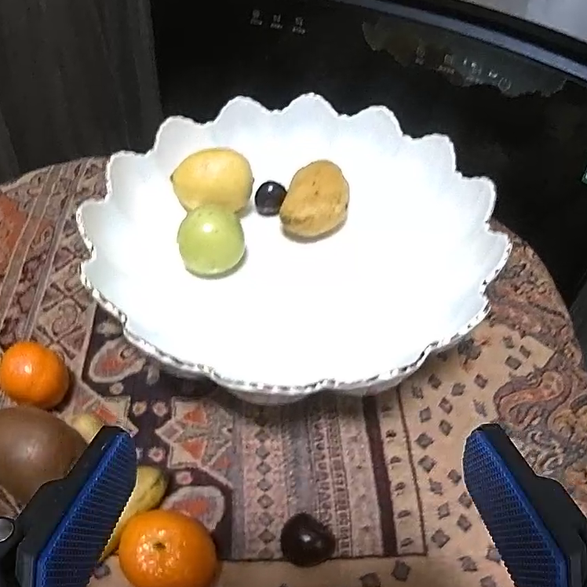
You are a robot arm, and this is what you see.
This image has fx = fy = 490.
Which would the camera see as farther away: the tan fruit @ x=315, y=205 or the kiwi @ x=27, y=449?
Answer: tan fruit
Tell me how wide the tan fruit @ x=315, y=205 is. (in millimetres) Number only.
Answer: 47
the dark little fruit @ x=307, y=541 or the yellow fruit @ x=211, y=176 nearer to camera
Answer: dark little fruit
